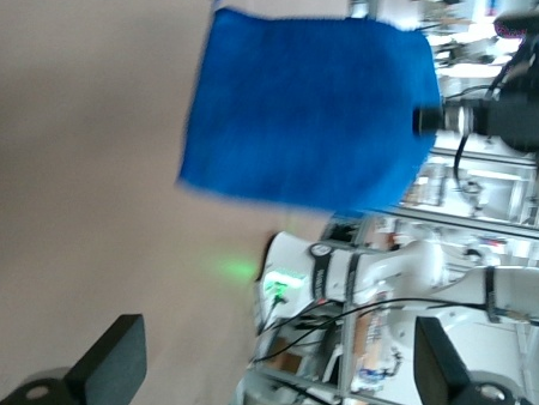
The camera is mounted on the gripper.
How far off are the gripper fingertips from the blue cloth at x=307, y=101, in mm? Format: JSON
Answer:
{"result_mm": 186}
